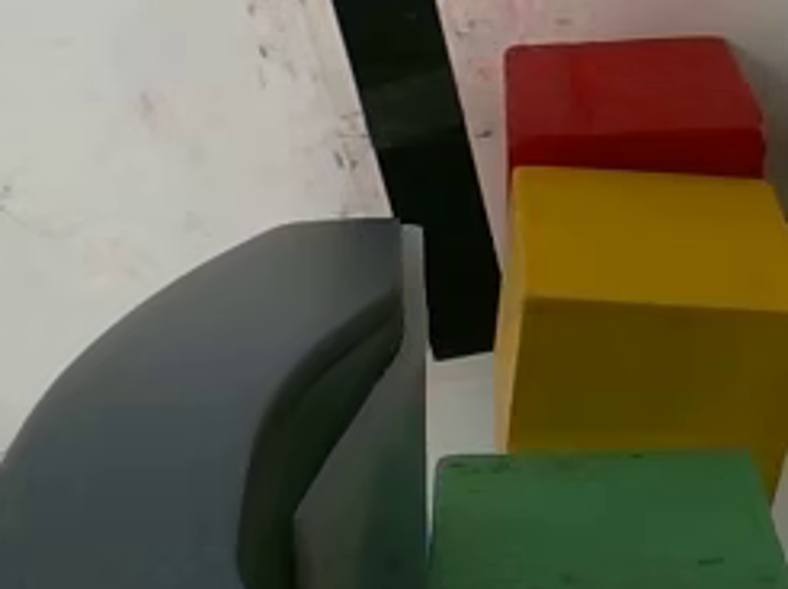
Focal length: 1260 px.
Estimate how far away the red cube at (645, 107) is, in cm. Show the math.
True size ~ 4.1 cm
Opposite edges: (504, 107), (760, 107)
Apparent size = 760 - 504 = 256 px
Distance = focal length * true size / apparent size = 1260 * 4.1 / 256 = 20.2 cm
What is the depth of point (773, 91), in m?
0.23
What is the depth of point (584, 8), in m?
0.22
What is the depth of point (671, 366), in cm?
16.9
